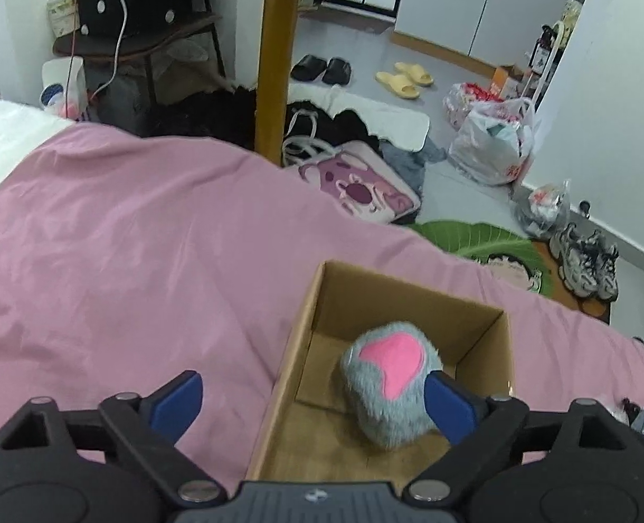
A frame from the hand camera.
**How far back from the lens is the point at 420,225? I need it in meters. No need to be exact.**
1.11

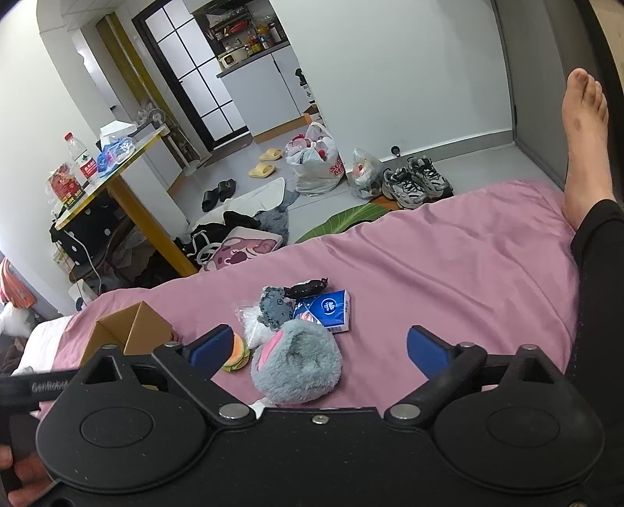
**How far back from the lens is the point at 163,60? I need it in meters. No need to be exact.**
2.14

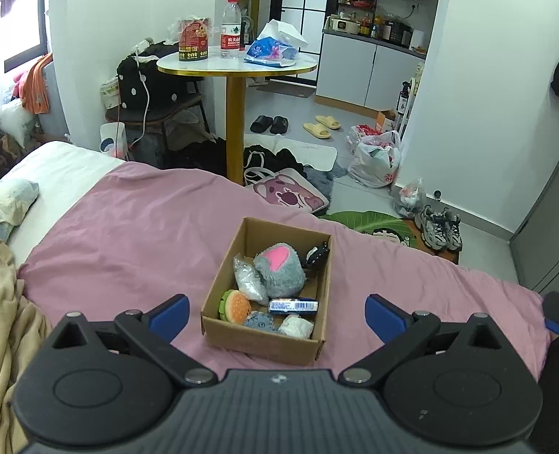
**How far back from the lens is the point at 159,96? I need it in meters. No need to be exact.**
1.06

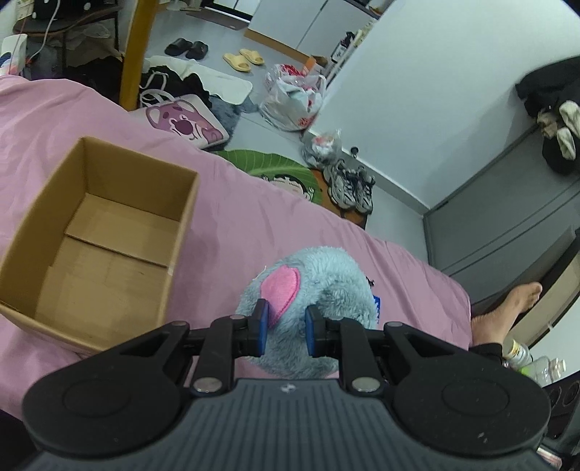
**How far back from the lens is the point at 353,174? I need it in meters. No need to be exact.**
1.17

